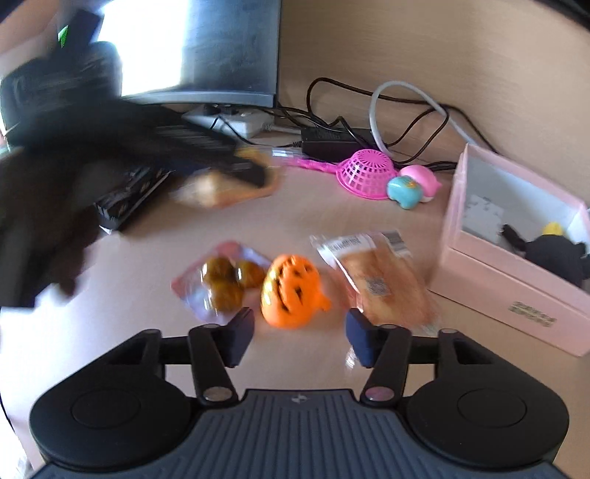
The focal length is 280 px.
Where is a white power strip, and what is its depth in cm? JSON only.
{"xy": [249, 122], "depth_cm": 42.3}
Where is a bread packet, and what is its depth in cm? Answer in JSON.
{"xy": [379, 278], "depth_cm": 18.8}
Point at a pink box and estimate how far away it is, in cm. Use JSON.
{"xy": [478, 272], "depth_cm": 17.8}
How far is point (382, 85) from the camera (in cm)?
29.1
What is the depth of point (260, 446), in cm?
4.2
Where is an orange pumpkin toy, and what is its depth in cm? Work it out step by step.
Location: (291, 288)
Opposite edges: (276, 258), (303, 325)
Span in pixels = √((303 - 276)² + (325 - 258)²) = 72 px
Actual span ≈ 5.4 cm
Depth = focal length · actual span / span in pixels = 280 · 5.4 / 72 = 21.0 cm
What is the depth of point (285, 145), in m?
0.386
